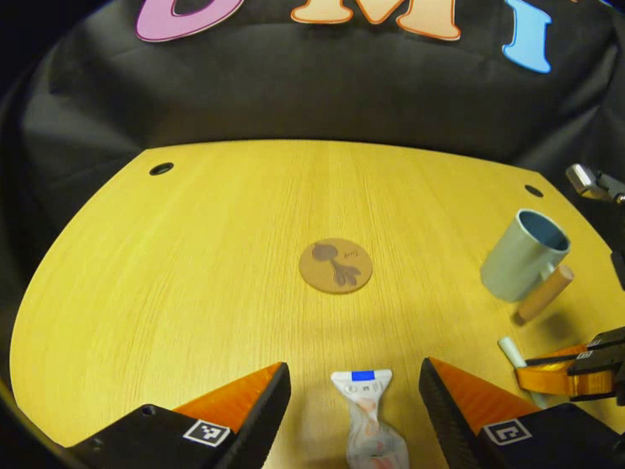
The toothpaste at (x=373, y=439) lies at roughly 0.134 meters from the camera.
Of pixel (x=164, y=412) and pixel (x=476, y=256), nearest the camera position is pixel (x=164, y=412).
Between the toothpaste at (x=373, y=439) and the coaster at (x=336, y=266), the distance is 0.198 meters.
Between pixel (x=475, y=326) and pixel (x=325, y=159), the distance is 0.428 meters.
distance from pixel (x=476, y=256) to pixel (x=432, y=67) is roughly 0.462 meters
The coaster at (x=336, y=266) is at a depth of 0.288 meters.
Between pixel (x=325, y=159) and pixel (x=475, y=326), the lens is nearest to pixel (x=475, y=326).
